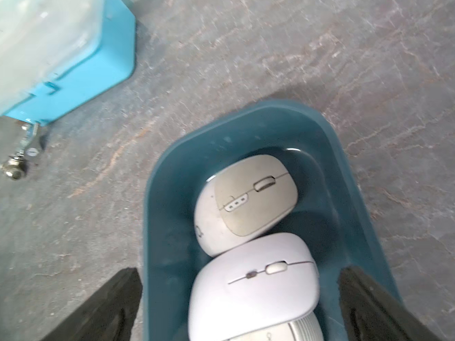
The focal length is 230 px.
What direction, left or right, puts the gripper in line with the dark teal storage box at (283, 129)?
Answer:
Going by the photo, right.
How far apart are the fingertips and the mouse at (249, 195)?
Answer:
9.8 cm in a straight line.
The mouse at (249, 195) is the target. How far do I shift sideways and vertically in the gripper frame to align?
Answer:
Shift 0.8 cm right and 2.5 cm down.
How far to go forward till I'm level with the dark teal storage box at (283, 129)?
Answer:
I'd say 12.5 cm.
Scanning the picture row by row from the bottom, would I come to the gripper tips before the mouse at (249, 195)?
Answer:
Yes.
